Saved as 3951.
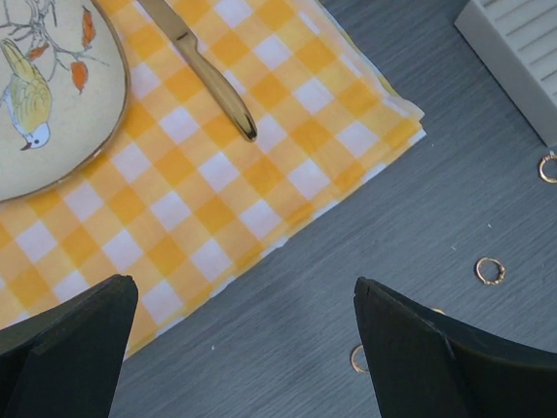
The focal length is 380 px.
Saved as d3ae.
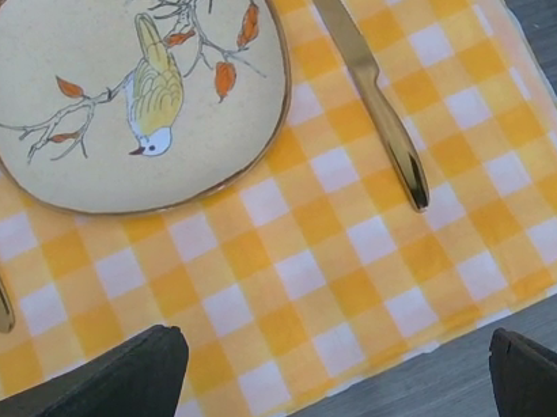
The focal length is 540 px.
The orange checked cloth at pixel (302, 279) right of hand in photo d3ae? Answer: nope
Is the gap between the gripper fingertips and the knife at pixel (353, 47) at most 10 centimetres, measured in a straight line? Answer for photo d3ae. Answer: nope
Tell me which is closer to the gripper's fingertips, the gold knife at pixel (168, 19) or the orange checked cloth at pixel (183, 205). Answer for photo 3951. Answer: the orange checked cloth
